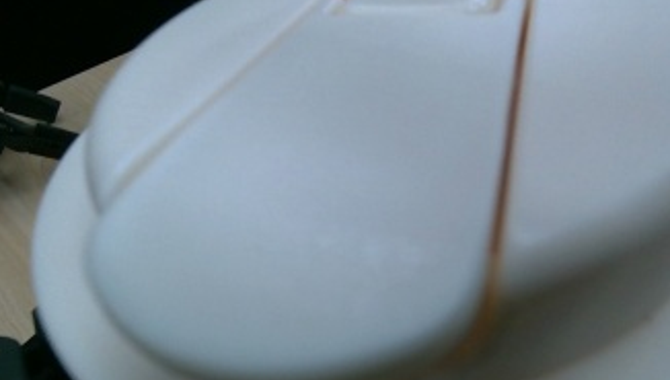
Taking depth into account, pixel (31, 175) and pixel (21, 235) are 7.1 centimetres apart.
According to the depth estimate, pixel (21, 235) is 31.0 centimetres from the camera.
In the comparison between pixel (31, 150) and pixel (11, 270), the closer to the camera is pixel (11, 270).
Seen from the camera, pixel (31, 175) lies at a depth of 36.1 centimetres.
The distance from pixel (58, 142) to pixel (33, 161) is 6.1 centimetres.
